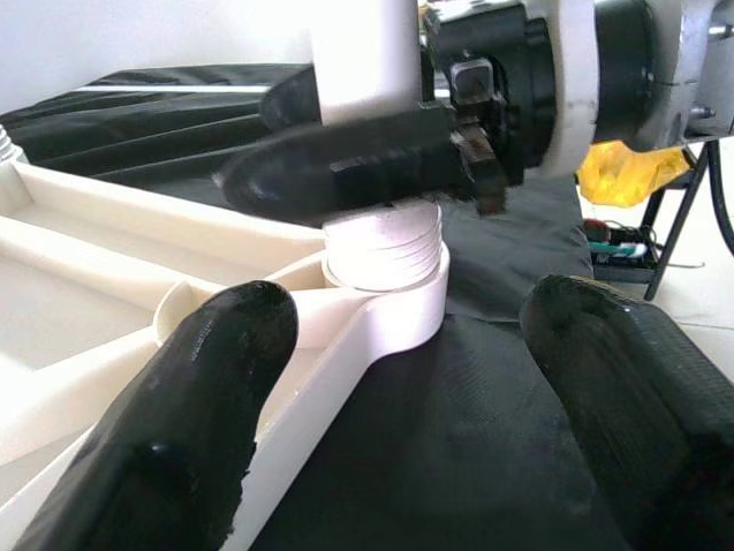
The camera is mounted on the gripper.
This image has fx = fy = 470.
| point column 640, row 228 to point column 193, row 261 depth separation | 673 mm |
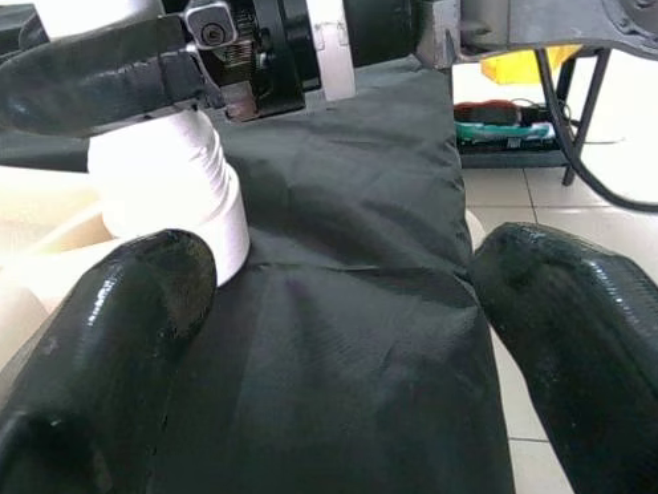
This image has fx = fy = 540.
| point column 191, row 207 to point column 171, row 282 depth separation | 112 mm |
